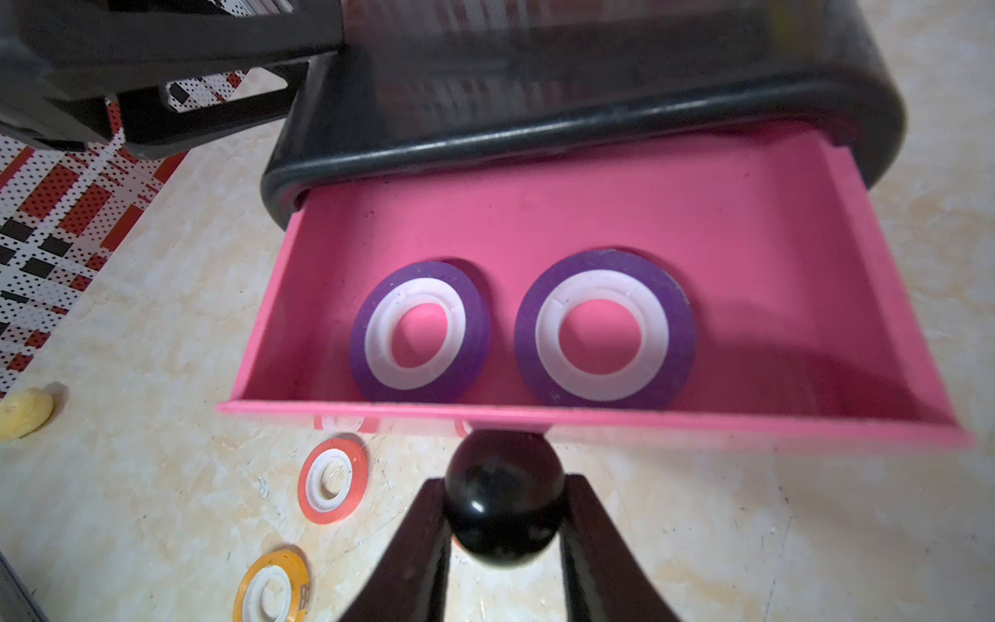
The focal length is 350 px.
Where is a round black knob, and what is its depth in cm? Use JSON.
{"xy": [506, 504], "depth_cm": 7.7}
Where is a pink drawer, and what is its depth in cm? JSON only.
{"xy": [748, 210], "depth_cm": 11.2}
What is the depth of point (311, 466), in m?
0.267
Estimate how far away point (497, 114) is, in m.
0.099
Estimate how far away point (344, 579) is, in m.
0.238
